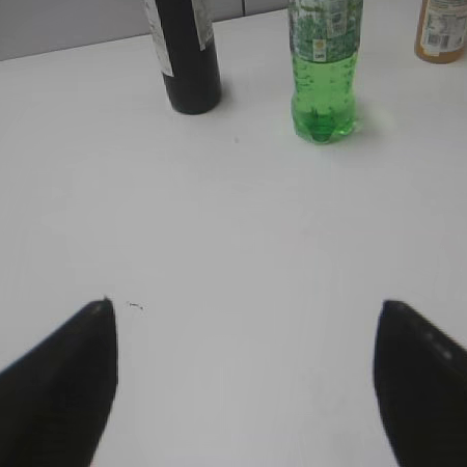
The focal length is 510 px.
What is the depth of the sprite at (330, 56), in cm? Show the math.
Real size: about 5.5 cm
Edge pixels: (291, 56), (357, 56)
Apparent size = 357 - 291 = 66 px
Distance from the camera = focal length * real size / apparent size = 510 * 5.5 / 66 = 42.5 cm
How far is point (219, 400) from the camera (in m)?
0.341
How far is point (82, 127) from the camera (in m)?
0.551
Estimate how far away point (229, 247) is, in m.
0.425
